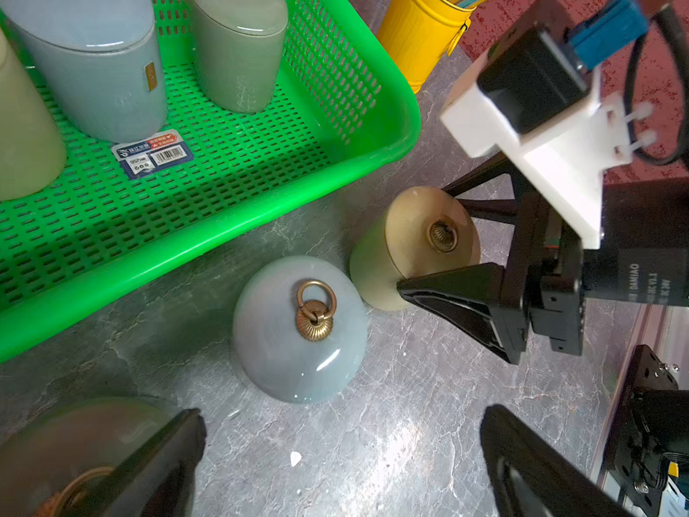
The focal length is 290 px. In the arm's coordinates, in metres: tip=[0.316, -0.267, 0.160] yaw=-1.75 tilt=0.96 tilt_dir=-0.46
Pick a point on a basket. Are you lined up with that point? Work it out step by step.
Basket: at (34, 259)
Spot straight below the gripper: (270, 409)
Offset right in the picture ≈ -0.170 m
Offset up in the picture ≈ 0.087 m
Picture right, in the arm's axes = (cos(yaw), sin(yaw)) = (cos(-1.75), sin(-1.75)) = (-0.178, -0.984)
Picture up, in the arm's axes = (-sin(yaw), cos(yaw)) = (0.984, -0.178)
Move = offset right * picture right + offset up * picture up = -0.170 * (-0.178, -0.984) + 0.087 * (0.984, -0.178) = (0.116, 0.152) m
Goal = tip + move = (0.316, -0.267) + (0.116, 0.152) = (0.432, -0.115) m
Length of the move = sqrt(0.116^2 + 0.152^2) = 0.191 m
Lined up (within 0.02 m)? 0.191 >= 0.02, so no
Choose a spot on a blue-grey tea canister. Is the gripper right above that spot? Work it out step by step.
Blue-grey tea canister: at (301, 324)
Spot straight below the gripper: (270, 409)
Offset right in the picture ≈ -0.003 m
Offset up in the picture ≈ 0.040 m
Picture right, in the arm's axes = (cos(yaw), sin(yaw)) = (cos(-1.75), sin(-1.75)) = (-0.178, -0.984)
Picture up, in the arm's axes = (-sin(yaw), cos(yaw)) = (0.984, -0.178)
Move = offset right * picture right + offset up * picture up = -0.003 * (-0.178, -0.984) + 0.040 * (0.984, -0.178) = (0.040, -0.004) m
Goal = tip + move = (0.316, -0.267) + (0.040, -0.004) = (0.356, -0.271) m
Length of the move = sqrt(0.040^2 + (-0.004)^2) = 0.040 m
Lined up (within 0.02 m)? 0.040 >= 0.02, so no
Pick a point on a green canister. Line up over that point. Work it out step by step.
Green canister: at (240, 27)
Spot straight below the gripper: (270, 409)
Offset right in the picture ≈ -0.064 m
Offset up in the picture ≈ 0.255 m
Picture right, in the arm's axes = (cos(yaw), sin(yaw)) = (cos(-1.75), sin(-1.75)) = (-0.178, -0.984)
Picture up, in the arm's axes = (-sin(yaw), cos(yaw)) = (0.984, -0.178)
Move = offset right * picture right + offset up * picture up = -0.064 * (-0.178, -0.984) + 0.255 * (0.984, -0.178) = (0.262, 0.018) m
Goal = tip + move = (0.316, -0.267) + (0.262, 0.018) = (0.578, -0.249) m
Length of the move = sqrt(0.262^2 + 0.018^2) = 0.263 m
Lined up before the move (within 0.02 m)? 0.263 >= 0.02, so no
